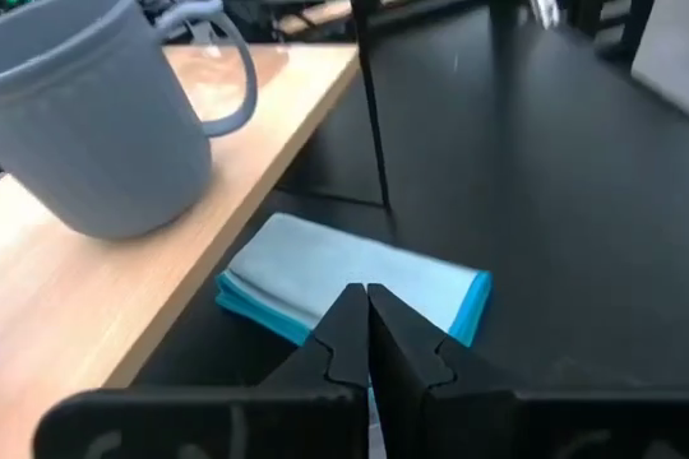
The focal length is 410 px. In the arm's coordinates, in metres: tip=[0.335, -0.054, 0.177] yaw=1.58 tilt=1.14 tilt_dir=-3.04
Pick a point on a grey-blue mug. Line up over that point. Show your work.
Grey-blue mug: pixel (84, 128)
Spot straight below the gripper: below the picture
Gap right in the picture: about -0.099 m
Gap up in the picture: about 0.076 m
Picture right, in the arm's axes = (cos(yaw), sin(yaw)) = (cos(1.58), sin(1.58)) = (-0.009, 1.000)
Picture up, in the arm's axes = (-sin(yaw), cos(yaw)) = (-1.000, -0.009)
Move = gap right * picture right + gap up * picture up = -0.099 * (-0.009, 1.000) + 0.076 * (-1.000, -0.009) = (-0.075, -0.100) m
Target = tip + move = (0.335, -0.054) + (-0.075, -0.100) = (0.260, -0.154) m
Length of the move = sqrt((-0.075)^2 + (-0.100)^2) = 0.125 m
Lined up before moving (within 0.02 m)? 0.125 >= 0.02, so no
